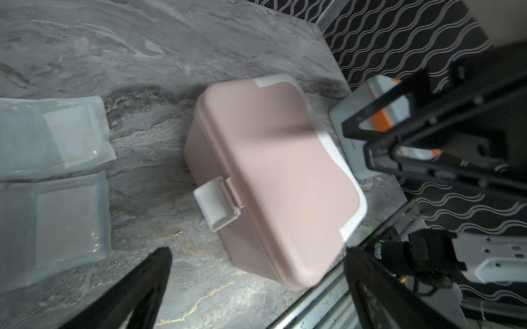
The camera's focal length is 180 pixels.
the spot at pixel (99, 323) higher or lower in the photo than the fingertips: lower
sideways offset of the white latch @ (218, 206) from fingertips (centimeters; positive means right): -4.1
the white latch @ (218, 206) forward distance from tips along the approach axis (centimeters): 8.4
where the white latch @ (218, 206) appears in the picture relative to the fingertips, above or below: above
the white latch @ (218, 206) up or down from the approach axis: down
